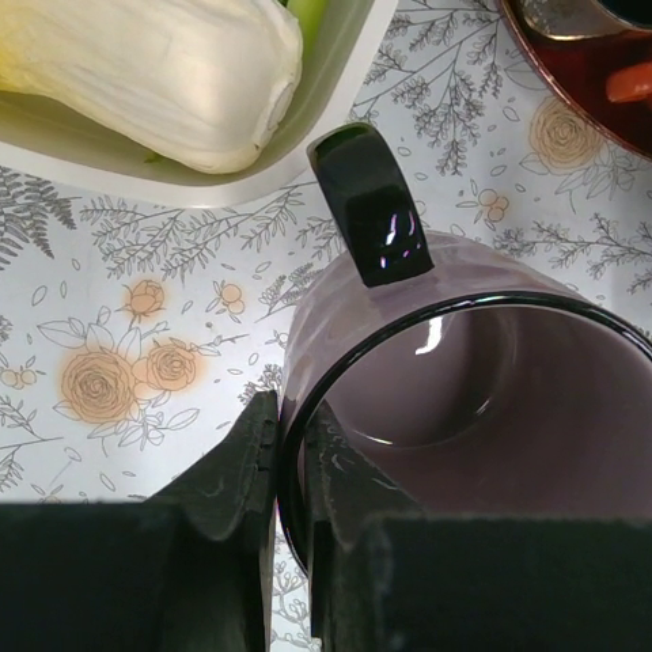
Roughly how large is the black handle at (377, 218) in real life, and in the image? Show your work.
Real span: about 3.4 cm
Endpoints: (339, 130), (403, 278)
Apparent span = sqrt((403 - 339)^2 + (278 - 130)^2) = 161 px
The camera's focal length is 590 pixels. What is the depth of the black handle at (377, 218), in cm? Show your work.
Depth = focal length * real span / apparent span = 590 * 3.4 / 161 = 12.5 cm
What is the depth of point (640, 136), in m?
0.272
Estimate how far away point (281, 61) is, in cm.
20.7
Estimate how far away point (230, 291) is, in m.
0.309
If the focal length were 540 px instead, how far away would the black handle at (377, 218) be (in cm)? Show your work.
Depth = focal length * real span / apparent span = 540 * 3.4 / 161 = 11.4 cm
